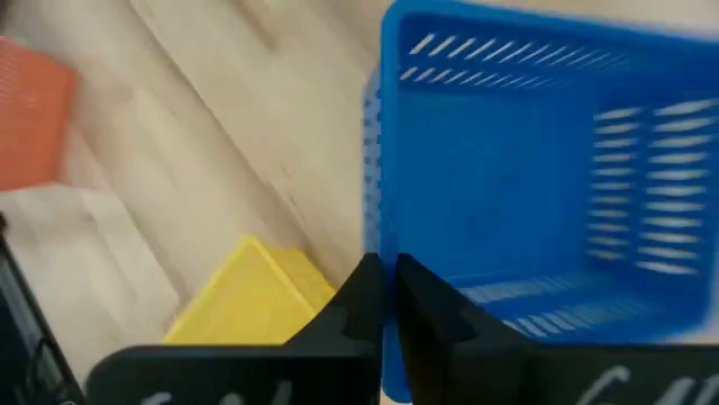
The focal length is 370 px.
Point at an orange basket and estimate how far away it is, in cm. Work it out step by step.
Position in the image: (38, 80)
Opposite edges: (38, 53), (38, 183)
Span in the image = 183 − 53 = 130 px
Actual span ≈ 13.2 cm
Depth = focal length × actual span / span in the image = 370 × 13.2 / 130 = 37.6 cm
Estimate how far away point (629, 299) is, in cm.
17.3
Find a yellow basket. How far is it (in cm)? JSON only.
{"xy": [267, 291], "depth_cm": 27.7}
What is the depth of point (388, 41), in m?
0.101
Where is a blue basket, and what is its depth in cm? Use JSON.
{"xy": [540, 178], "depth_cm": 18.6}
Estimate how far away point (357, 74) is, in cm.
24.9
